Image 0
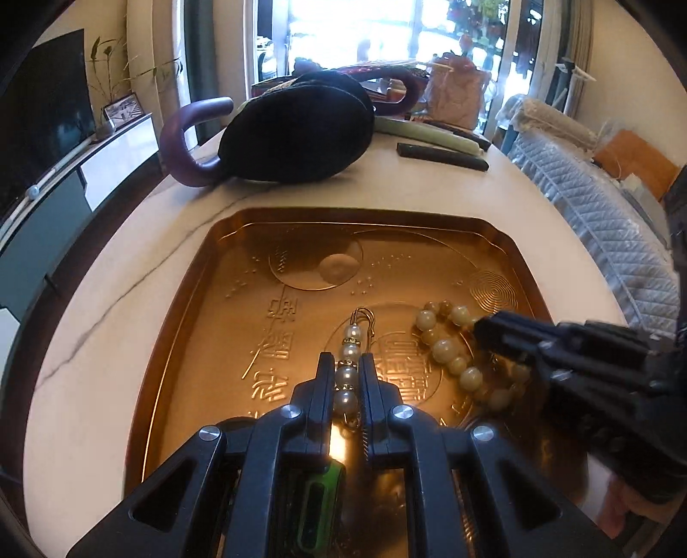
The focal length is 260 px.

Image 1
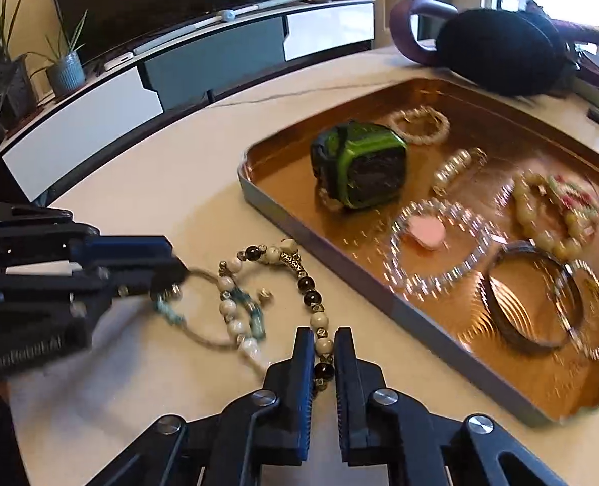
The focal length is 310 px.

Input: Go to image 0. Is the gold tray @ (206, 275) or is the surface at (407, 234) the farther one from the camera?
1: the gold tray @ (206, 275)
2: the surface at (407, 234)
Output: 2
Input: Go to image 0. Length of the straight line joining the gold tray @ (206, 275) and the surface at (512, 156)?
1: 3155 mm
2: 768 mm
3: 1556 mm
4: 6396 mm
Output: 3
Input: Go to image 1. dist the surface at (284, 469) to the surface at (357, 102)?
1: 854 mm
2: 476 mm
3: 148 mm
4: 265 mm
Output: 4
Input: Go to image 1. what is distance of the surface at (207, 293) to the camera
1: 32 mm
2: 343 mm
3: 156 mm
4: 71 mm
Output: 3
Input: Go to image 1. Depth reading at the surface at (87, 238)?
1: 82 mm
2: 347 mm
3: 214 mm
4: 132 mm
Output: 4
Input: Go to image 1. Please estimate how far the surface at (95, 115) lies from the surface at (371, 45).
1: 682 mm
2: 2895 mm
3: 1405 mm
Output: 3
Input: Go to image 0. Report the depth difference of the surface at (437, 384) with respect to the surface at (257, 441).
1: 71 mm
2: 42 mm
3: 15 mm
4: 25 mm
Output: 1
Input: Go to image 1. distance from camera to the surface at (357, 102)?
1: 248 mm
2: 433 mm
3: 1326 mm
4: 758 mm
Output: 1
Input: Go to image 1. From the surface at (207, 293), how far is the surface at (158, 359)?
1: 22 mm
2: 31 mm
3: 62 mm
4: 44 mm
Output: 4
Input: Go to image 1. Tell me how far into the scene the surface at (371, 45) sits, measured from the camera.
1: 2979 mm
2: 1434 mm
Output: 2
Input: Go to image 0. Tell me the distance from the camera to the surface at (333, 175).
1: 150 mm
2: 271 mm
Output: 2
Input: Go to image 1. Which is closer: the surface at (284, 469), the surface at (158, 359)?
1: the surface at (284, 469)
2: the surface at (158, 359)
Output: 1
